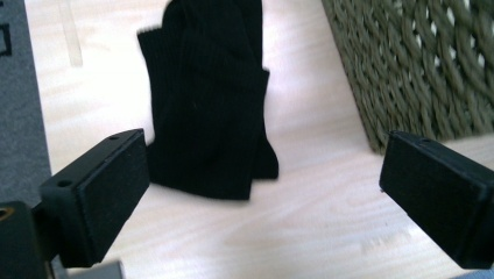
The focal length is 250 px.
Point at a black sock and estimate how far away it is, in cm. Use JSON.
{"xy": [207, 99], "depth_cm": 19.8}
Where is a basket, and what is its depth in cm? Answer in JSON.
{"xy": [408, 64], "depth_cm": 14.2}
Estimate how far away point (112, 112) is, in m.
0.196
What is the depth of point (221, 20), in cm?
20.6
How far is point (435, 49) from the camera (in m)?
0.123
